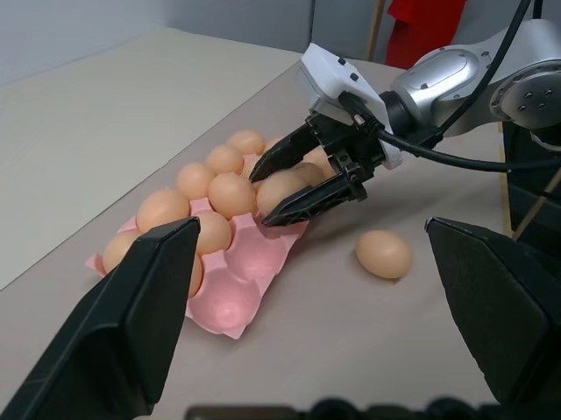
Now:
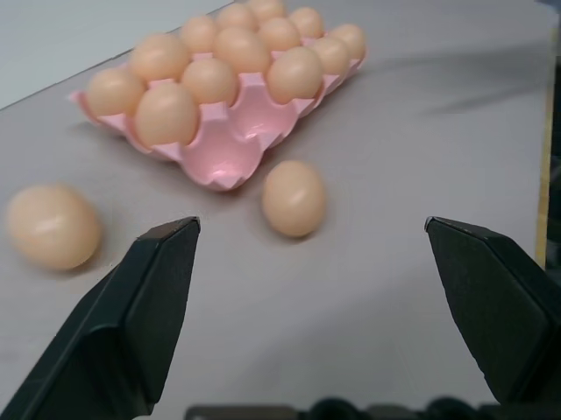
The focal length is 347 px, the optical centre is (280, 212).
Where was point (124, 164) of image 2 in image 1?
hidden
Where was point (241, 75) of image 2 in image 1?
[234, 219]
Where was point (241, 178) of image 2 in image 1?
[246, 321]
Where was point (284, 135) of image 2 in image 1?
[277, 272]
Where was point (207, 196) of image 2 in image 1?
[216, 339]
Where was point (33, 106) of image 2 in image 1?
[52, 264]
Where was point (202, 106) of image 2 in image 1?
[204, 256]
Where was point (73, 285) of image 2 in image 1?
out of view
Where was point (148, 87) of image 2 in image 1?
hidden
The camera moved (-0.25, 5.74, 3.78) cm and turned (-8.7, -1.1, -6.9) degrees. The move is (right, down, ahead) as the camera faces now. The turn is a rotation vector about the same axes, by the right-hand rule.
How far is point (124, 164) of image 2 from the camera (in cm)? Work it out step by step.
Same point in image 1: hidden, so can't triangulate
Depth ≈ 23.0 cm
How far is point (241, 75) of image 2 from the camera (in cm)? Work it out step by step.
Same point in image 1: (234, 219)
Lens distortion: small
Without the rotation = (234, 219) rotated by (8.7, 1.1, 6.9) degrees = (243, 161)
Disparity in y = 161 - 75 = 86 px
Pixels from centre = 161 - 212 = -51 px
Depth = (focal length · move down - pixels from centre · move ahead) / disparity = (347 · 5.74 - (-51) · 3.78) / 86 = (1991.78 - (-192.78)) / 86 = 2184.56 / 86 = 25.4 cm
